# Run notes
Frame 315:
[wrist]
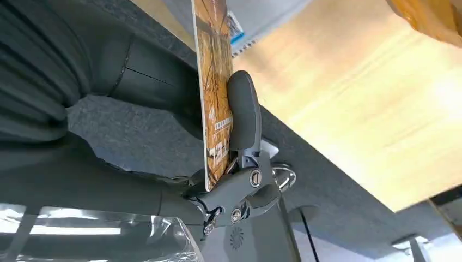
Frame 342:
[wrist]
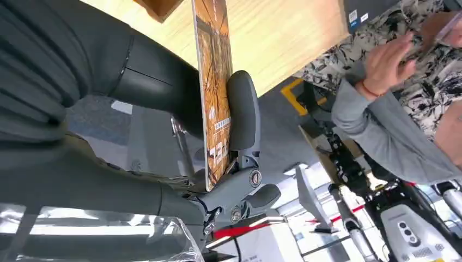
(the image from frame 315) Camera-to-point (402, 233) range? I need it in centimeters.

Around 276.9 centimetres.

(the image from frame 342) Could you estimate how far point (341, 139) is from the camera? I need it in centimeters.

Around 197.5 centimetres.

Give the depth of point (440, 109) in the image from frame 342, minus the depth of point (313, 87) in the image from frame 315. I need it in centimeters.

35.8 centimetres.

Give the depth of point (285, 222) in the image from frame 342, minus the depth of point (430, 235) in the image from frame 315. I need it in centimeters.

256.2 centimetres.

